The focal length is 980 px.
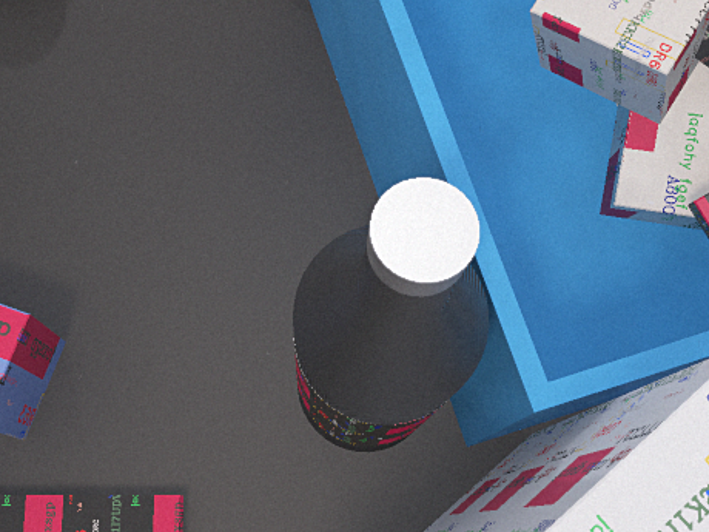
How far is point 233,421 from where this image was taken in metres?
0.55

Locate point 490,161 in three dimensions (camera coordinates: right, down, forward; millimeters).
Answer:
(82, -63, 598)

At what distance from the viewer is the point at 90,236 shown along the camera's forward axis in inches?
22.72

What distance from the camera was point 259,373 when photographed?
0.56 meters

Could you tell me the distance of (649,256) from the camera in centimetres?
58.7

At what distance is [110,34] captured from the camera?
0.61 metres

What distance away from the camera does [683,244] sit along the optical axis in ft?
1.93

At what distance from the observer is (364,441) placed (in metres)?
0.49

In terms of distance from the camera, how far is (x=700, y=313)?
579 millimetres

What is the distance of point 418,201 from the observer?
274mm

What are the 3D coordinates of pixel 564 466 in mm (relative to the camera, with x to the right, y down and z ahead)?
(73, 70, 349)
